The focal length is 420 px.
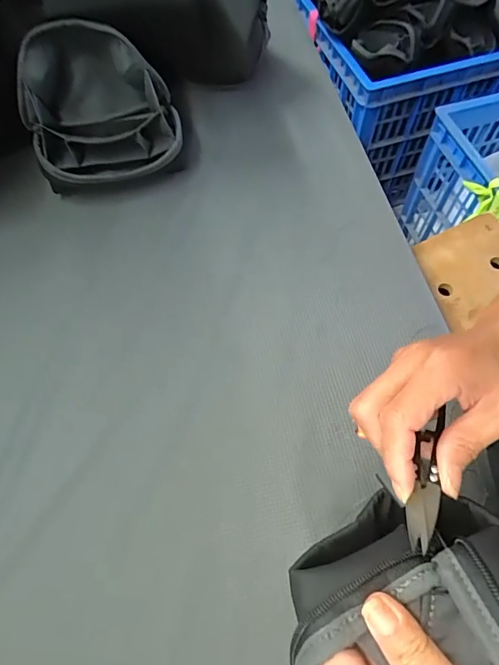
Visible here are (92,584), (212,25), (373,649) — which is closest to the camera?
(373,649)

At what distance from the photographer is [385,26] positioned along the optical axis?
1.038 m

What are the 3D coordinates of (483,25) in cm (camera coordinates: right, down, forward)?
(56.2, -74.0, 101.3)

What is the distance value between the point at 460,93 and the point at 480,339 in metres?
1.213

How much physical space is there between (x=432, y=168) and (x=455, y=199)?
0.118 m

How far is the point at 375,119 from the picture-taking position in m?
1.148

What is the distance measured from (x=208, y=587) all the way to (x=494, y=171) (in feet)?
4.225

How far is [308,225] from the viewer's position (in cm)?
49.1

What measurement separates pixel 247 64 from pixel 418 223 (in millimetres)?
860

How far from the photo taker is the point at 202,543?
1.129 ft

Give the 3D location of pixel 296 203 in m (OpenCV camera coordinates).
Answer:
(0.057, -0.157, 0.510)

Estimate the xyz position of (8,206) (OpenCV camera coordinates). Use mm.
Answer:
(-305, -160, 534)

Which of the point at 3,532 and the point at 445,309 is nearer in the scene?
the point at 3,532

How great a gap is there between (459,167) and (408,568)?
100.1 centimetres

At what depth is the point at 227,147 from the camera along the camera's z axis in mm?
560

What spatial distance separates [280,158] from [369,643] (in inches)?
19.98

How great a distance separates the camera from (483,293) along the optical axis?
69.0 centimetres

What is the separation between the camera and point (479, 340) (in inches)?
8.89

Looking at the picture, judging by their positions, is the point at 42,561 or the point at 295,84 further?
the point at 295,84

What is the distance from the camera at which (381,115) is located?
3.733ft

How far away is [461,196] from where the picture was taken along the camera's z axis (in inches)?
40.19

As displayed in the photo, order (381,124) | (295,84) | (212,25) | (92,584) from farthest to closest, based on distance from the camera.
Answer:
(381,124)
(295,84)
(212,25)
(92,584)

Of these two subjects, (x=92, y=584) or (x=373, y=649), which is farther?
(x=92, y=584)
